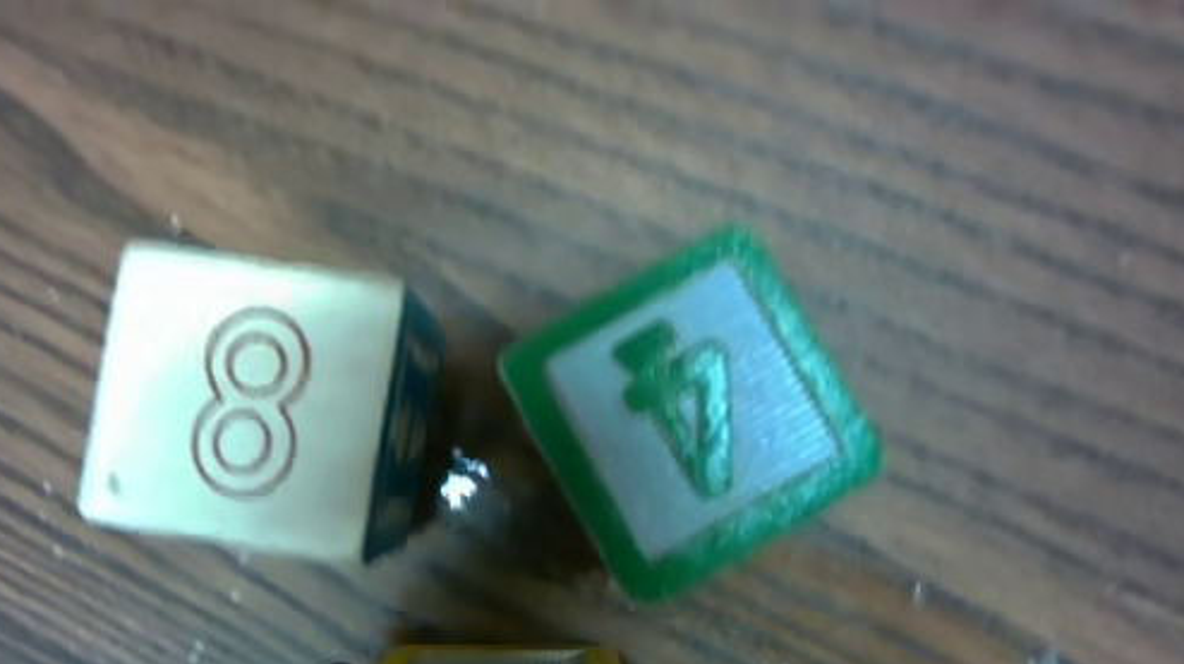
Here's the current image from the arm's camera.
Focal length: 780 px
<question>How wide is the green-faced wooden cube at pixel (696, 420) where the fingers would close on it? No need to be exact. Say it as you would aloud.</question>
<answer>twenty-nine millimetres</answer>
